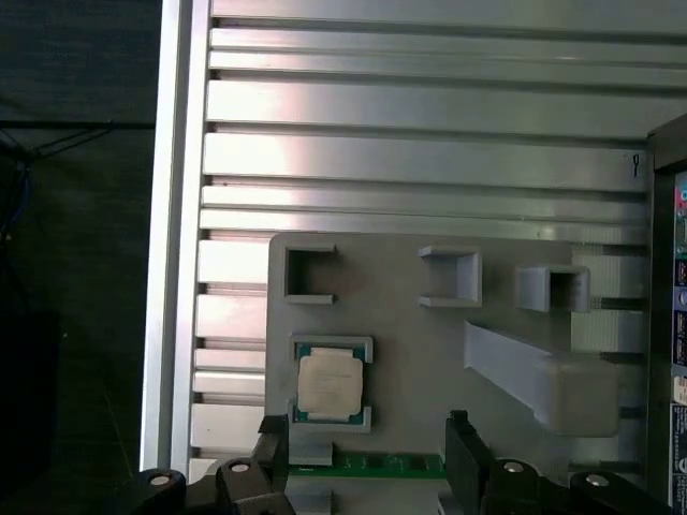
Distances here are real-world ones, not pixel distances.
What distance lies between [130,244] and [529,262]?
1.125 metres

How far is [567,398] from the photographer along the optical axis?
0.540 feet

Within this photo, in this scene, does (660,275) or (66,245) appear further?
(66,245)

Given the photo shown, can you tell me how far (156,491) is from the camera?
94 mm

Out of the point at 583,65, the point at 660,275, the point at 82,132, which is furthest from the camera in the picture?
the point at 82,132

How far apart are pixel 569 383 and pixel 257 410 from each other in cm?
21.8

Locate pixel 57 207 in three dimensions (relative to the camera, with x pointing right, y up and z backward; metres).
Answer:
(-0.795, 0.152, -1.180)

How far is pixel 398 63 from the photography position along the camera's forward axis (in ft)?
1.040

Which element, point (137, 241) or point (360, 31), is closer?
point (360, 31)

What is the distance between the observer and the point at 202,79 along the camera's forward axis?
1.038 feet

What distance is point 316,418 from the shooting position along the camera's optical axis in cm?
29.4

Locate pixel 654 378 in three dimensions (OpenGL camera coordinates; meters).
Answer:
(0.216, -0.081, -0.291)

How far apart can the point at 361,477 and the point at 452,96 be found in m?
0.287

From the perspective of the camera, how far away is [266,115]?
0.317 m

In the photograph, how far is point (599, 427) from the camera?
0.537 ft

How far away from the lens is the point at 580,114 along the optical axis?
1.034 feet

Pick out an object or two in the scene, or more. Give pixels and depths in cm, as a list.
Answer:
- cpu (330, 387): 28.9 cm

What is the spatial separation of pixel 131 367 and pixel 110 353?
7.1 centimetres
